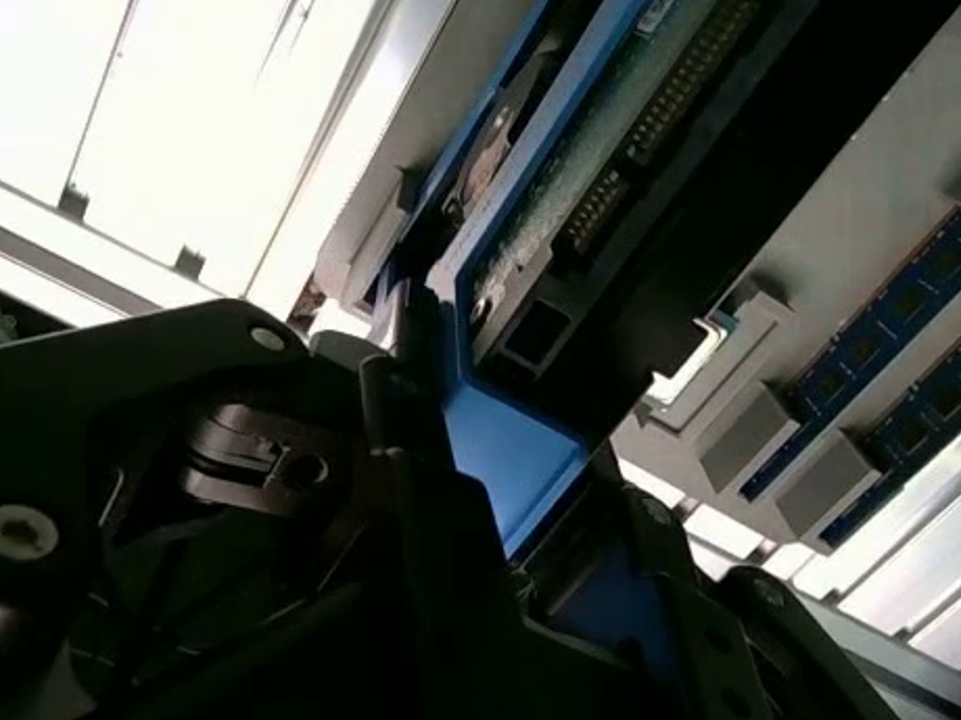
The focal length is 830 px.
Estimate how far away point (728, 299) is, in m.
0.261
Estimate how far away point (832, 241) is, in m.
0.251
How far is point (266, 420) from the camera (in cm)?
10.4
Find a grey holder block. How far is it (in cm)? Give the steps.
Position in the image: (830, 483)
Opposite edges: (784, 518), (859, 451)
Size in the image = √((859 − 784)² + (518 − 451)²) = 101 px
Physical size ≈ 3.4 cm
Depth = focal length × physical size / size in the image = 830 × 3.4 / 101 = 27.9 cm
